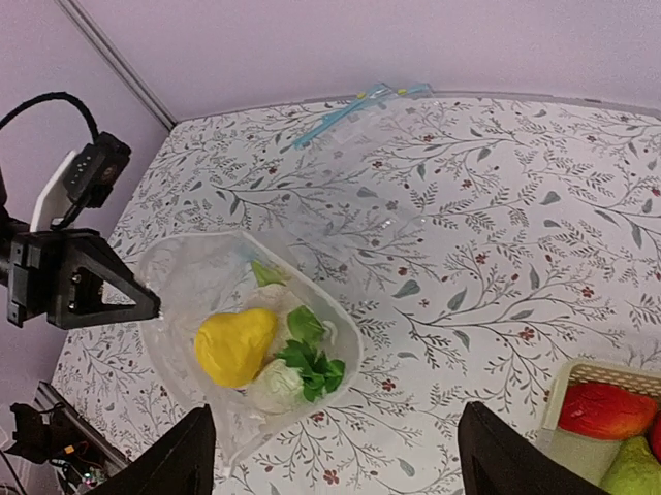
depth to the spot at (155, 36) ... 60.0 cm
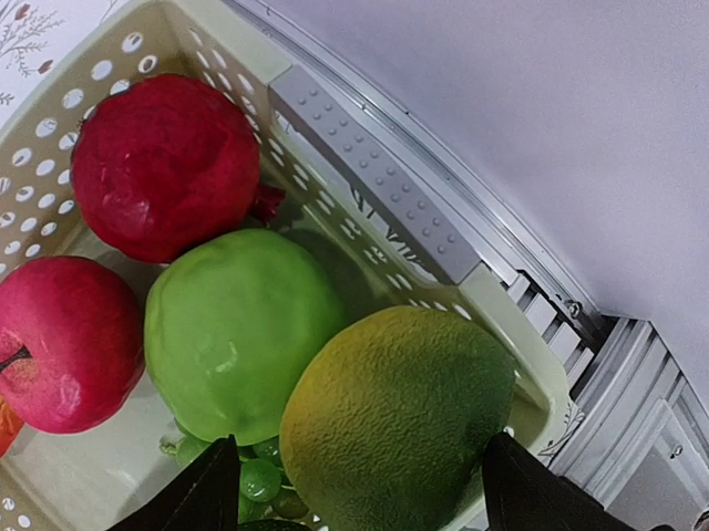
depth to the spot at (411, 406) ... 7.9 cm
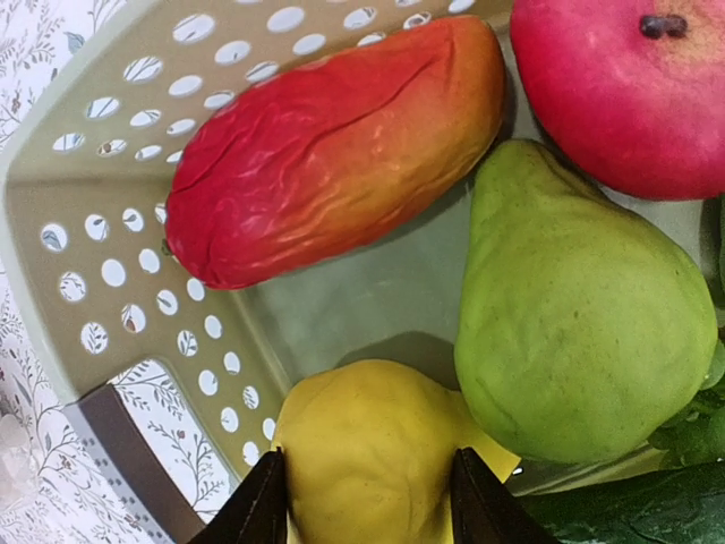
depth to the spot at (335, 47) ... 9.4 cm
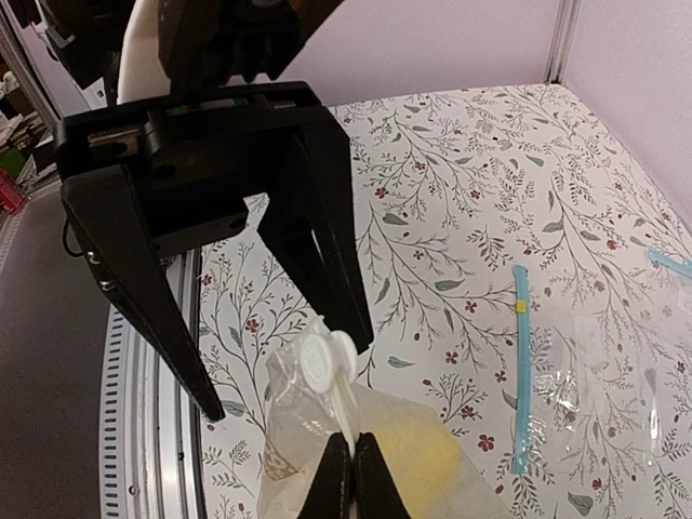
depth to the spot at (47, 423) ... 33.5 cm
